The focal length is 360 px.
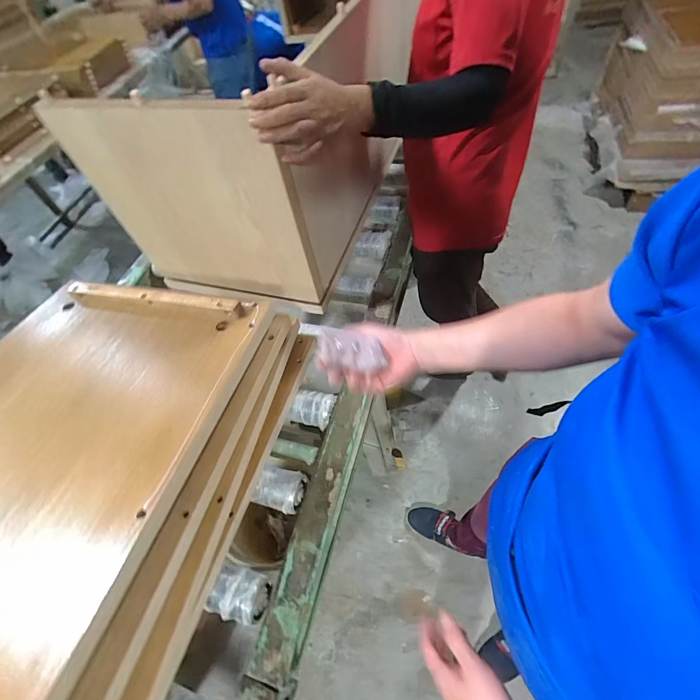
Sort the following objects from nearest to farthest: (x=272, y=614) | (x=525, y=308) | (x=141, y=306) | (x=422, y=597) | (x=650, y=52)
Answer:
(x=525, y=308)
(x=272, y=614)
(x=141, y=306)
(x=422, y=597)
(x=650, y=52)

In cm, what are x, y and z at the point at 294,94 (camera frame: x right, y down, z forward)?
(-6.5, -30.2, 42.8)

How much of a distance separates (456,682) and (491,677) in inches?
1.54

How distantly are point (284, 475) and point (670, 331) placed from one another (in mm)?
533

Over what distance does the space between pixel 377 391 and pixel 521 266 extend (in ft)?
5.103

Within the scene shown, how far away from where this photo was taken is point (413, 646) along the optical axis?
1032 mm

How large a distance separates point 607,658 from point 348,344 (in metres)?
0.353

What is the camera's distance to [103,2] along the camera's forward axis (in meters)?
1.403

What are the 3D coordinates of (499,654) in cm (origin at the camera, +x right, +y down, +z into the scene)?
(39.6, 80.7, 96.3)

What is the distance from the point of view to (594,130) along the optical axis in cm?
199.9

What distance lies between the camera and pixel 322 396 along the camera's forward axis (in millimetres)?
653

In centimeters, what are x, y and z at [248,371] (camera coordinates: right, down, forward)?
(-15.2, 3.2, 54.4)

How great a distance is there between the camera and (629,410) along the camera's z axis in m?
0.222

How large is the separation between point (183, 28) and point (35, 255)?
1.465m

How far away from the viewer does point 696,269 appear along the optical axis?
20.0cm

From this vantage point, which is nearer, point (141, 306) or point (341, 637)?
point (141, 306)

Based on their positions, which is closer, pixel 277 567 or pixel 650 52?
pixel 277 567

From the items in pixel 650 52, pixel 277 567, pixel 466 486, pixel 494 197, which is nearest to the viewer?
pixel 494 197

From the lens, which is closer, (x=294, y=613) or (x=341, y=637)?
(x=294, y=613)

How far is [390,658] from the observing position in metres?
1.025

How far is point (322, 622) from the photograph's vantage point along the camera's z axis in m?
1.079

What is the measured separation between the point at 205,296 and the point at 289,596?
447 millimetres

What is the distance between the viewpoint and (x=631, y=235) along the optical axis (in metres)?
1.732
